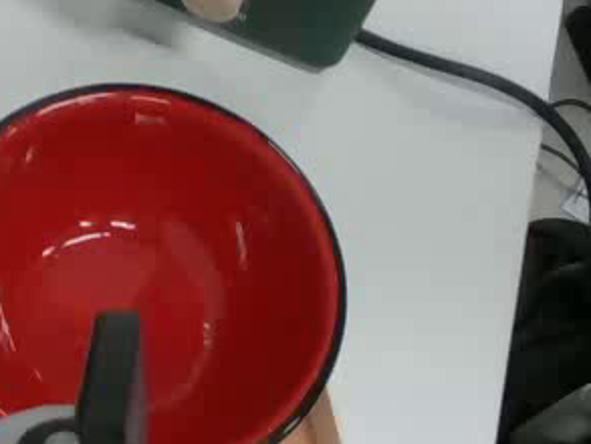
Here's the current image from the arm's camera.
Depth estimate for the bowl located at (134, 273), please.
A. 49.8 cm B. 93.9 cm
A
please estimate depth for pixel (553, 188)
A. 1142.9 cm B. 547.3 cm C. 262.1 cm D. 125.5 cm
D
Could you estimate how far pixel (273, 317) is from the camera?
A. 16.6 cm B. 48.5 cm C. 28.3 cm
B
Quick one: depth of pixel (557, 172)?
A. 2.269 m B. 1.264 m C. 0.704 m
B
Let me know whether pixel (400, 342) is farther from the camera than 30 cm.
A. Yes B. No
A
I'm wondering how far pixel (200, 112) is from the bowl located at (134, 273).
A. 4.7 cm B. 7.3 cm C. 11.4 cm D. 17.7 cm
B
